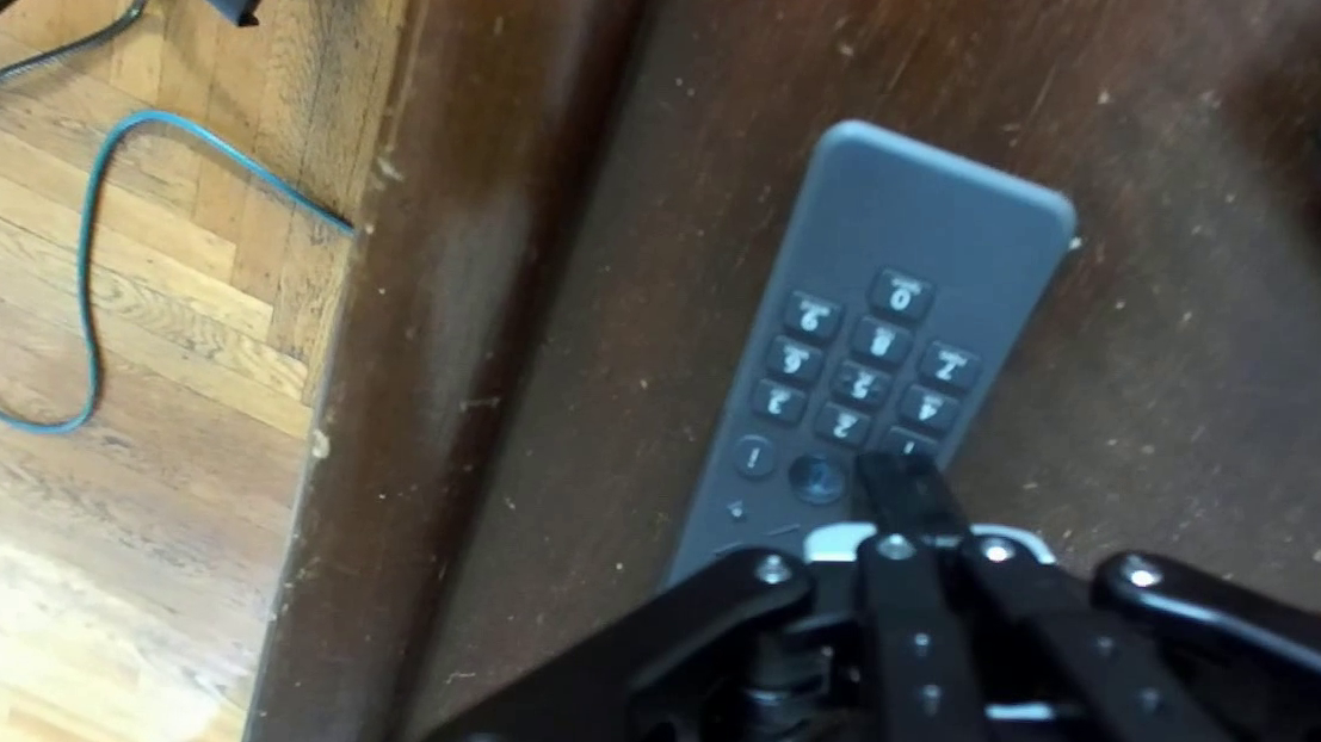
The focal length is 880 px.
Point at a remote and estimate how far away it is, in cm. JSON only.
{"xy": [924, 248], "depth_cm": 14.9}
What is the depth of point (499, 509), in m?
0.220
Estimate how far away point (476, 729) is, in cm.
9.0
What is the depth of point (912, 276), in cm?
15.2
